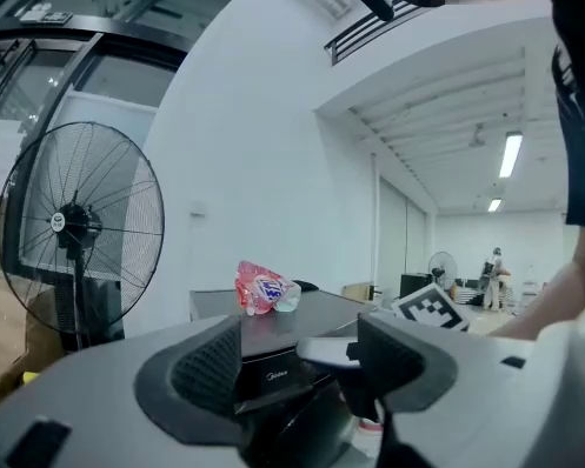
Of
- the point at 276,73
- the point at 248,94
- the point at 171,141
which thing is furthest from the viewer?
the point at 276,73

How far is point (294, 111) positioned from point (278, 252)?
125.8 centimetres

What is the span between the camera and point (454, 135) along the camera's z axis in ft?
5.429

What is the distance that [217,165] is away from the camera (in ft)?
3.383

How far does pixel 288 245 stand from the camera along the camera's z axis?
135.8 cm

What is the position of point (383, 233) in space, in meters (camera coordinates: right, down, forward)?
(1.421, -0.001, 2.583)

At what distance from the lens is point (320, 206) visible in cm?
157.3

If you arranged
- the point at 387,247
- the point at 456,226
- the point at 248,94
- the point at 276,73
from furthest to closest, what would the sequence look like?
1. the point at 456,226
2. the point at 387,247
3. the point at 276,73
4. the point at 248,94

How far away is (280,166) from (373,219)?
147.9 centimetres

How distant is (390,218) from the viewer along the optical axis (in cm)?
278.9

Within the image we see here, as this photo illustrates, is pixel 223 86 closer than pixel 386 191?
Yes

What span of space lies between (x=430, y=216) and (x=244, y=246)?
5.356 m

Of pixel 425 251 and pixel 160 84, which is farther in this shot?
pixel 425 251

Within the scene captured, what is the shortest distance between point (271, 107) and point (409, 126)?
5.953ft

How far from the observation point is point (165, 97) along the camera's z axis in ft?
2.587

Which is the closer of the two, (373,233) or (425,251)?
(373,233)

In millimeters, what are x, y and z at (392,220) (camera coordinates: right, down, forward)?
(1770, -230, 2860)

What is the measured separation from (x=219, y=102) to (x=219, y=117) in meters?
0.117

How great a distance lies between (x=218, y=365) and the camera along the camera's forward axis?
0.215 feet

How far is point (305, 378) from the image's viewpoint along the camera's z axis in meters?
0.359

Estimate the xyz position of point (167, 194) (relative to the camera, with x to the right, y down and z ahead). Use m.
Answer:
(-0.698, -0.213, 0.865)

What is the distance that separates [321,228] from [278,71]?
1.544 metres

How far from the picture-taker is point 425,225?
435.7cm
